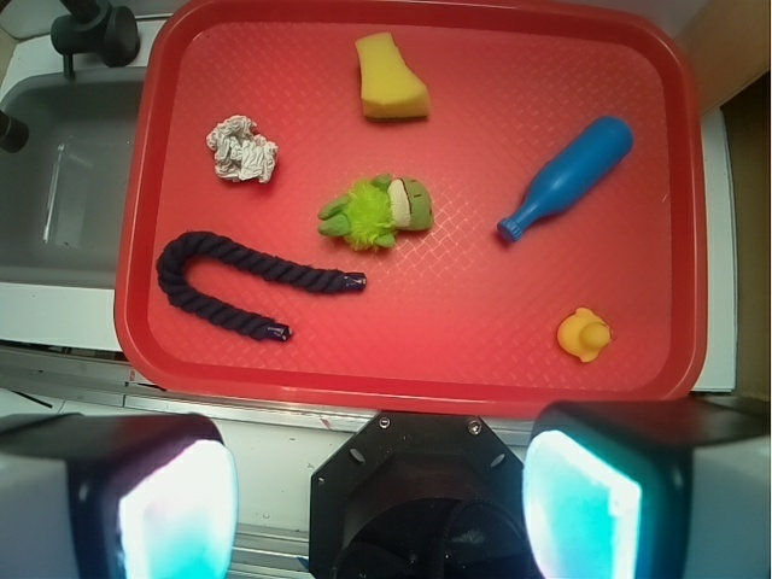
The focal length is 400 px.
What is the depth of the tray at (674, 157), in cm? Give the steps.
Physical span ~ 41.9 cm
Opposite edges: (126, 209), (703, 209)
Apparent span = 703 - 126 = 577 px
Distance = focal length * physical span / apparent span = 400 * 41.9 / 577 = 29.0 cm
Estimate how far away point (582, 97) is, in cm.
29.0
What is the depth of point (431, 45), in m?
0.297
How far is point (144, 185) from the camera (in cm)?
28.6
